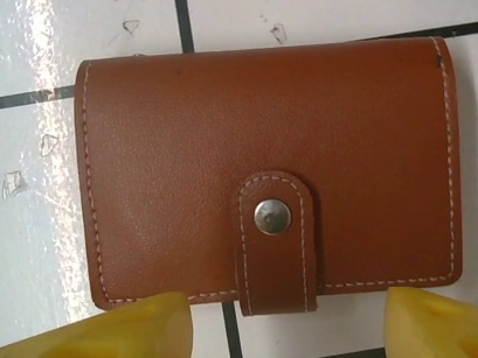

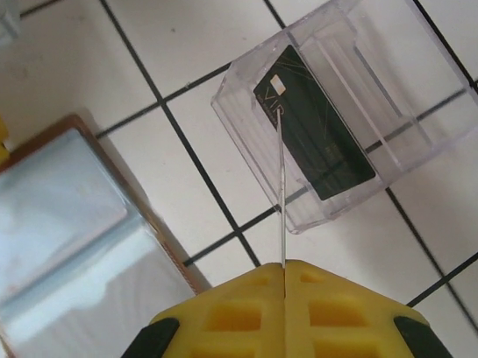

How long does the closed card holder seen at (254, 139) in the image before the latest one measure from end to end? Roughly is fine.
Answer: 11 centimetres
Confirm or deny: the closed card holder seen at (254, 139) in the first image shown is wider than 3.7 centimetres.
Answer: yes
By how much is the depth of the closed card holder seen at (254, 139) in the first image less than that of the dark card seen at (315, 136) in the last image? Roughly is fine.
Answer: 7 centimetres
